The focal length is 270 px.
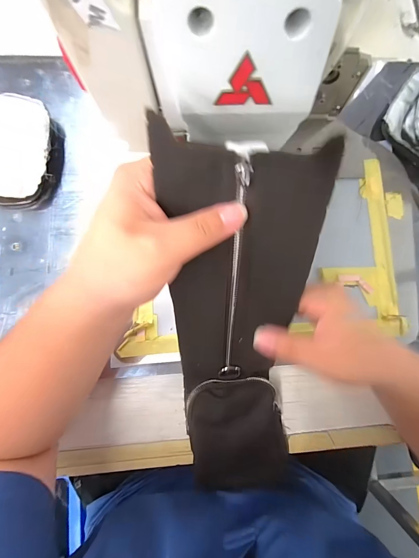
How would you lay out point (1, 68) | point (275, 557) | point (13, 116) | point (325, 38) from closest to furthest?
point (325, 38) < point (275, 557) < point (13, 116) < point (1, 68)

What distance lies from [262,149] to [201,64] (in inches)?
2.36

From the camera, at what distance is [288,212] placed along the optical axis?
0.608ft

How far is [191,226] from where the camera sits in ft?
0.572

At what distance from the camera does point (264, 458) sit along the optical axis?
0.330m

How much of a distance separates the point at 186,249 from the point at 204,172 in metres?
0.050

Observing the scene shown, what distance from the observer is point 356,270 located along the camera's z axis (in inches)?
13.96

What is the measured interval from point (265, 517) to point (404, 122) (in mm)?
536

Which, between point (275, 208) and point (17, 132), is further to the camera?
point (17, 132)

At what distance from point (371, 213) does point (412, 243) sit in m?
0.072

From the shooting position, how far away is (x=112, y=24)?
14.3cm

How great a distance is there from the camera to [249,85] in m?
0.168

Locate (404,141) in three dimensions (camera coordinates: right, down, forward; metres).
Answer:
(0.287, -0.200, 0.368)

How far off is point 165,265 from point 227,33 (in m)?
0.131

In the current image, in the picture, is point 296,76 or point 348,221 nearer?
point 296,76

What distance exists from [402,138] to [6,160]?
1.778 ft

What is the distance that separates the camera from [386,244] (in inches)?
14.14

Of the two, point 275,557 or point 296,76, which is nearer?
point 296,76

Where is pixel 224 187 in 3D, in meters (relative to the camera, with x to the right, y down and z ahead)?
(0.011, -0.060, 0.177)

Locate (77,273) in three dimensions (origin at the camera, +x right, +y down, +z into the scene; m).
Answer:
(-0.085, -0.003, 0.187)

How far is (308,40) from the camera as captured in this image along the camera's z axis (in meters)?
0.143

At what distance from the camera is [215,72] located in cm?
16.2

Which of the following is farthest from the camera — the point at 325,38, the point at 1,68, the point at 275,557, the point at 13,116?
the point at 1,68
